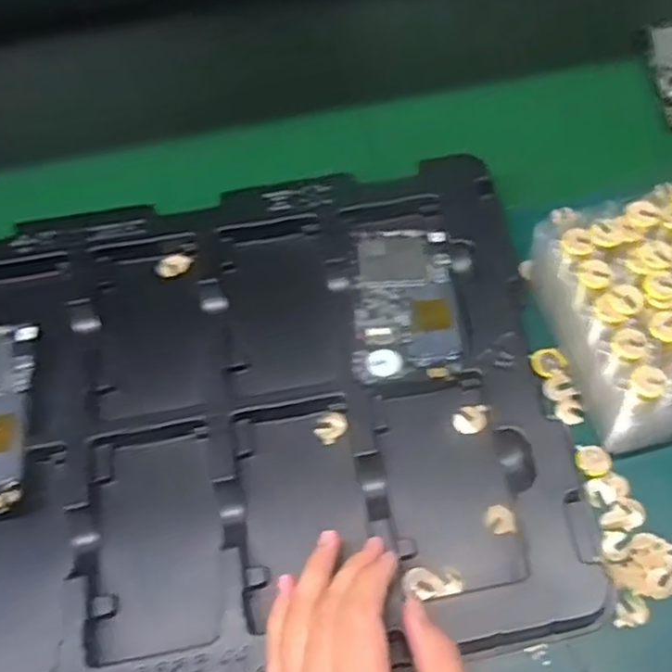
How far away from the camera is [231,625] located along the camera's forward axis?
35.7 cm

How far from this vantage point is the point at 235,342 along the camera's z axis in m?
0.469

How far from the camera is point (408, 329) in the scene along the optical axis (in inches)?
17.34

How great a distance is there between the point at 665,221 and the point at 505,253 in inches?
4.10

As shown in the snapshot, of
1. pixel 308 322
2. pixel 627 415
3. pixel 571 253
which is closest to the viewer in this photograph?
pixel 627 415

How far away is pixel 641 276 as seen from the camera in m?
0.397

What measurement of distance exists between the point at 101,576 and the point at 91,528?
0.095 ft

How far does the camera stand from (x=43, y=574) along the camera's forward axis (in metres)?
0.393

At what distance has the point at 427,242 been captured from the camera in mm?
485

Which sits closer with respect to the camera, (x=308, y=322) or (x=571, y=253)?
(x=571, y=253)

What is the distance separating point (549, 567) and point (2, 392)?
1.106ft

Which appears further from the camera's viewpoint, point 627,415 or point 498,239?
point 498,239

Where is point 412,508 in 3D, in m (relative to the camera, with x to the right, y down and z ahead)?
(0.044, 0.100, 0.395)

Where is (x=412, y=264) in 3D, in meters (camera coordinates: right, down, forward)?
(0.051, -0.046, 0.471)

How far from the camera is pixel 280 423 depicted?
432 millimetres

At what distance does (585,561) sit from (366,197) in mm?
288

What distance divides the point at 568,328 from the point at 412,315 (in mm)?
98

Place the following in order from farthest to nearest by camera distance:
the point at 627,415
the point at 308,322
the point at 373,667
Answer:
the point at 308,322 > the point at 627,415 > the point at 373,667

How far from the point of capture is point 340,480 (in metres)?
0.413

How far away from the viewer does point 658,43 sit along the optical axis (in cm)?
57.5

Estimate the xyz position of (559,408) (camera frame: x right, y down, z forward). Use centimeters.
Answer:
(13.9, 4.4, 41.8)

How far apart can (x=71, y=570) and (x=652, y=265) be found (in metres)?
0.373

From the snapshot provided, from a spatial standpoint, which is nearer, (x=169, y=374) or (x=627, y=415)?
(x=627, y=415)
